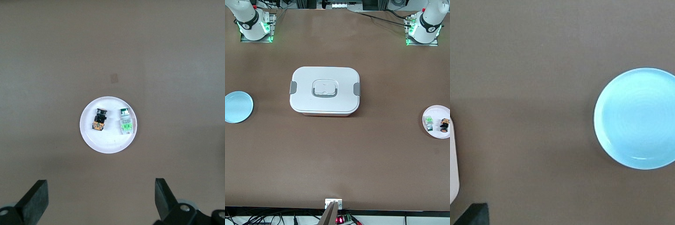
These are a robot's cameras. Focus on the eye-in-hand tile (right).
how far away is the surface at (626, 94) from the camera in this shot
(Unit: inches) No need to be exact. 24 in
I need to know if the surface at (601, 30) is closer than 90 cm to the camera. Yes
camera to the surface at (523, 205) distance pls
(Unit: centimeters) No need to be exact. 67 cm
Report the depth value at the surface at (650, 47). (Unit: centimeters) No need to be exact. 58 cm
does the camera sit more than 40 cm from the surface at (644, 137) Yes
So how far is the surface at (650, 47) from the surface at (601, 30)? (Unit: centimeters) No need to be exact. 9 cm
